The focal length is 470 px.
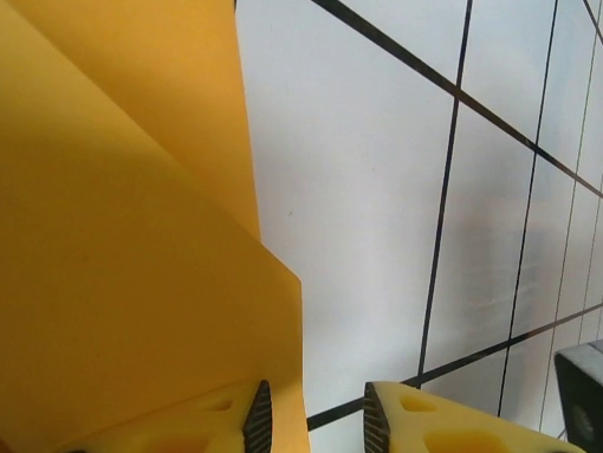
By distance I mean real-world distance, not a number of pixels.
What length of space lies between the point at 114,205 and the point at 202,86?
2.6cm

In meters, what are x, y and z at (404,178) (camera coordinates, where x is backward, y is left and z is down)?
(-0.139, -0.031, -0.014)

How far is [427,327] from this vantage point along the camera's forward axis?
16.2 centimetres

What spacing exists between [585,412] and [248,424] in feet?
0.366

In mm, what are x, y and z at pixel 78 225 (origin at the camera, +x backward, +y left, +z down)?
(-64, 30, 0)

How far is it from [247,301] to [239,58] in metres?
0.045

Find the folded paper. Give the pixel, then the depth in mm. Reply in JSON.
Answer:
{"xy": [89, 241], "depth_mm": 65}

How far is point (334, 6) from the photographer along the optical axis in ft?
0.350

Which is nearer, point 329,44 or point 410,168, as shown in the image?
point 329,44

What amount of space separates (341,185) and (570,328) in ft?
1.058

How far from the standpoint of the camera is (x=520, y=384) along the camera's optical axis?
263mm

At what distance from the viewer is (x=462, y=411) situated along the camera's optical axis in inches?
2.96

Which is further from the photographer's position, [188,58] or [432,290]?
[432,290]

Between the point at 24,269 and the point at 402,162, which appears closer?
the point at 24,269

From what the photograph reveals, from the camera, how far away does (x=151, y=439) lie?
0.069m

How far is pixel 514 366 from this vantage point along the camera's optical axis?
0.250 meters

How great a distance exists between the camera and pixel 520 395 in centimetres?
26.5

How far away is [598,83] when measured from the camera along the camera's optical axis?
13.03 inches
